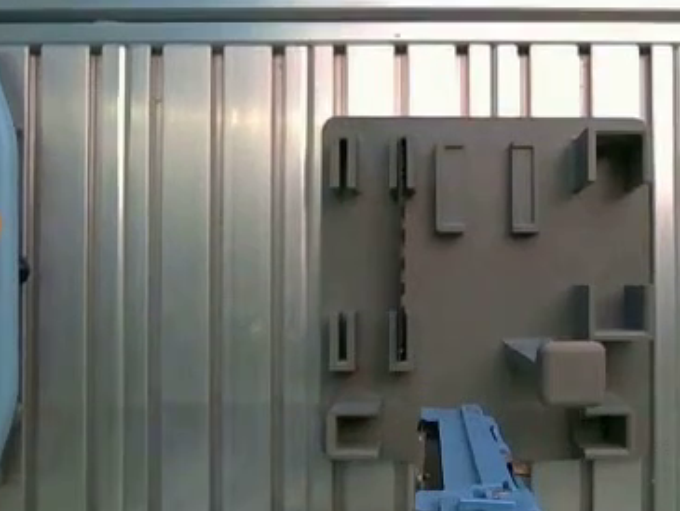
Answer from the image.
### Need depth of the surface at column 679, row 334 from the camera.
roughly 45.1 centimeters

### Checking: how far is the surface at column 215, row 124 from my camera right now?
roughly 49.2 centimeters

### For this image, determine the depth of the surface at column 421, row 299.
roughly 46.1 centimeters

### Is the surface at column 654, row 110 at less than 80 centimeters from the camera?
yes

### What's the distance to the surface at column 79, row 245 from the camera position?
roughly 49.5 centimeters

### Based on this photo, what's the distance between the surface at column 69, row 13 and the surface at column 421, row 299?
roughly 29.4 centimeters

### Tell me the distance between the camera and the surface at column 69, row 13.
roughly 50.7 centimeters

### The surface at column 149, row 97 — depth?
roughly 49.7 centimeters

